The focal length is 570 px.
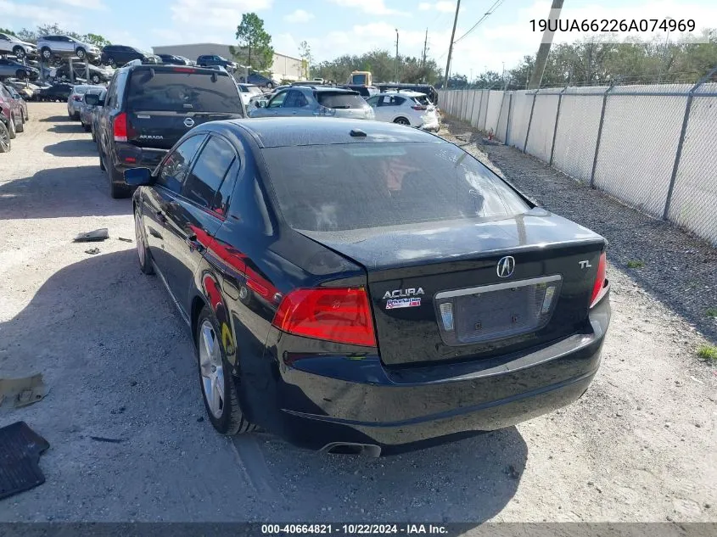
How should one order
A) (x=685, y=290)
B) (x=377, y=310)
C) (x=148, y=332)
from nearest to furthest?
1. (x=377, y=310)
2. (x=148, y=332)
3. (x=685, y=290)

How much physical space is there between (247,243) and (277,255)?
0.93ft

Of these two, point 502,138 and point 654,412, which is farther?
point 502,138

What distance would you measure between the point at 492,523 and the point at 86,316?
3.68 m

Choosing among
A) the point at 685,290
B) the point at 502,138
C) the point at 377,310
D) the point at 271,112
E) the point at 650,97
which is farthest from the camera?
the point at 502,138

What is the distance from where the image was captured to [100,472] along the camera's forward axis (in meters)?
2.89

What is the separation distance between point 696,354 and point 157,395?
3923 mm

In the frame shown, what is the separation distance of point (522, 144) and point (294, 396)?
17.9 m

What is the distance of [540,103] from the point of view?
1656 cm

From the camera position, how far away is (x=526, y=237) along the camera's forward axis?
2697 mm

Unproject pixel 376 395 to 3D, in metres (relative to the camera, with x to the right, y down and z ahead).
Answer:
(0.07, 0.52, 2.34)

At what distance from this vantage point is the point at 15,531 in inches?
98.6

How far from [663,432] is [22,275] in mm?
5721

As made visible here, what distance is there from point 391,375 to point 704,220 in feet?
22.3

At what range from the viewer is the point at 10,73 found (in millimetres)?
34531

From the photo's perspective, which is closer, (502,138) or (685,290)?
(685,290)

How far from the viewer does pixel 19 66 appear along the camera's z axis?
3462 cm

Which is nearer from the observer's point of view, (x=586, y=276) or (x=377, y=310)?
(x=377, y=310)

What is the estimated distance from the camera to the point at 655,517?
2691 mm

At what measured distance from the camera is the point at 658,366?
4.17 meters

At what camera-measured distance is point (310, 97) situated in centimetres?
1469

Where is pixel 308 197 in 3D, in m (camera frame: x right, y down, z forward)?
(-0.26, -0.37, 2.97)

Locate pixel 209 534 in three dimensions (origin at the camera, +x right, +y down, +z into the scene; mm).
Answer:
(-660, 1177, 2521)
